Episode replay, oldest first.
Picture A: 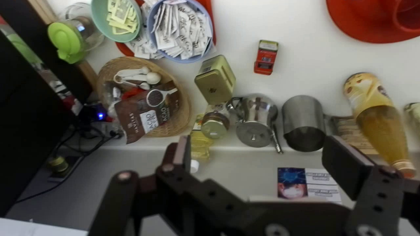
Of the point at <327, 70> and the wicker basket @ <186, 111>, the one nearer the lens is the point at <327, 70>.
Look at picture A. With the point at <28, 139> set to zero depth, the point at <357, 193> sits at -462 mm.
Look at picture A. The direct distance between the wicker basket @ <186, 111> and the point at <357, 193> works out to 639 mm.
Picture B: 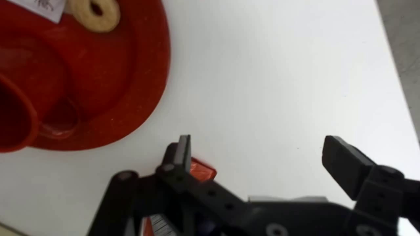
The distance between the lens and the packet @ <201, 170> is 334 mm.
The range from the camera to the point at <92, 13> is 215 mm.
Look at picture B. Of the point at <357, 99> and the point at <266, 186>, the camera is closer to the point at <357, 99>.
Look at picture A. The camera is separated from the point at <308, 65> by 584 mm.
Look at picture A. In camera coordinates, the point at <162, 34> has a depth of 545 mm.
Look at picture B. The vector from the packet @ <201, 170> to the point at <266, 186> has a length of 107 mm.
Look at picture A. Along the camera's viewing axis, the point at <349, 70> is 577 mm out.
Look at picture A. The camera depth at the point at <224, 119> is 657 mm.
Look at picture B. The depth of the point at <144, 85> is 262 mm.
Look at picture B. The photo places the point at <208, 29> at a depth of 231 mm.
